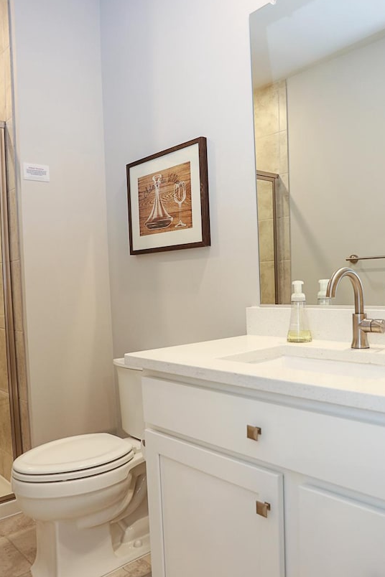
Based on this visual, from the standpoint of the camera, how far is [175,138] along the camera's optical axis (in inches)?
80.5

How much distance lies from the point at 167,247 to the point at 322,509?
1343 millimetres

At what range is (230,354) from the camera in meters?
1.30

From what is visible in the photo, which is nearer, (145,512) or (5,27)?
(145,512)

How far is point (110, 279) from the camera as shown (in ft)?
8.17

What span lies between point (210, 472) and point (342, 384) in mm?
421

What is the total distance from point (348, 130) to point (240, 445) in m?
0.96

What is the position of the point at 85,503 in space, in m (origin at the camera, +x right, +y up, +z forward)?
(-0.35, -0.70, 1.56)

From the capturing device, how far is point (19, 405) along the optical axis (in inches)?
90.2

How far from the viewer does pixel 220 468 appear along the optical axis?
1.09 m

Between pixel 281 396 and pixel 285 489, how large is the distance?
0.19 m

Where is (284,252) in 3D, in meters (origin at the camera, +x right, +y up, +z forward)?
(0.30, 0.12, 1.61)

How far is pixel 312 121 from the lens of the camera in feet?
4.99

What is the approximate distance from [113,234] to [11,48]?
943mm

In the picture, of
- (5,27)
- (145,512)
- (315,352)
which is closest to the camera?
(315,352)

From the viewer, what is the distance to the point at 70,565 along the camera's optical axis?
5.29 feet

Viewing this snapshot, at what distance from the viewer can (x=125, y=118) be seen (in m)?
2.34

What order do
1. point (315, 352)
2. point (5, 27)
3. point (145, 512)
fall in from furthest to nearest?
point (5, 27), point (145, 512), point (315, 352)

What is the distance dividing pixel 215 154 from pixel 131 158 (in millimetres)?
598

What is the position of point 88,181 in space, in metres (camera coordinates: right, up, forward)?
(-0.52, 0.53, 2.44)

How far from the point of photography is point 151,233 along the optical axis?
2.15m

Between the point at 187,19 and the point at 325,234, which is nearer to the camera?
the point at 325,234

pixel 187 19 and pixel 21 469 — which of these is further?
pixel 187 19
